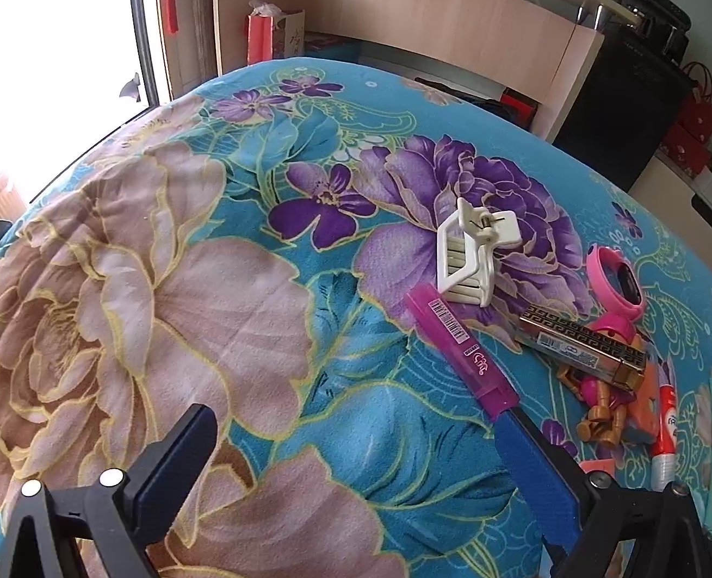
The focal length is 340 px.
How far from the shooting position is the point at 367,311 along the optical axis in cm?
17.0

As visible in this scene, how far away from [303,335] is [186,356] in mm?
58

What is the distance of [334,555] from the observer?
10.3 cm

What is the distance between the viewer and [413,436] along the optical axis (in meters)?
0.136

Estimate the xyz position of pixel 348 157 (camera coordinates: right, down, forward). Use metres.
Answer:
(-0.006, -0.099, 0.237)

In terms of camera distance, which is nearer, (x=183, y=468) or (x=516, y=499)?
(x=183, y=468)

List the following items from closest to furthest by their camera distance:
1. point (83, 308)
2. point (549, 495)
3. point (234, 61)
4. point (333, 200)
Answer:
point (549, 495) < point (83, 308) < point (333, 200) < point (234, 61)

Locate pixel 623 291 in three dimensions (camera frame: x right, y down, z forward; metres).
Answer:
(0.218, -0.002, 0.209)

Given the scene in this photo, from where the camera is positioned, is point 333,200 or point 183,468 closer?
point 183,468

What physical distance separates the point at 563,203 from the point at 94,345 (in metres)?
0.364

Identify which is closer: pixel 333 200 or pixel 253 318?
pixel 253 318

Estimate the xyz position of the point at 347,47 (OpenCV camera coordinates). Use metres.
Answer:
(-0.037, -1.120, 1.247)

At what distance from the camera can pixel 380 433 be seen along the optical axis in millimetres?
135

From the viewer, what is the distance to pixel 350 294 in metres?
0.175

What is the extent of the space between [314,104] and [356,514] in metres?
0.322

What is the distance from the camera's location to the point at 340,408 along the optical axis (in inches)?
5.52

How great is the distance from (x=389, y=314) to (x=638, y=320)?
8.50 inches

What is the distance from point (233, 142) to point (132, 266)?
0.127 m

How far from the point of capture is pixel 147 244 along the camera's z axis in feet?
0.555

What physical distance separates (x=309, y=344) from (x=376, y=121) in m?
0.224

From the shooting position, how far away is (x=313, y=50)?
1123mm

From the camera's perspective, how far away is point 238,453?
0.121m

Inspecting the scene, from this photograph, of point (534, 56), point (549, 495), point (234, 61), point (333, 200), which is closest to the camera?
point (549, 495)
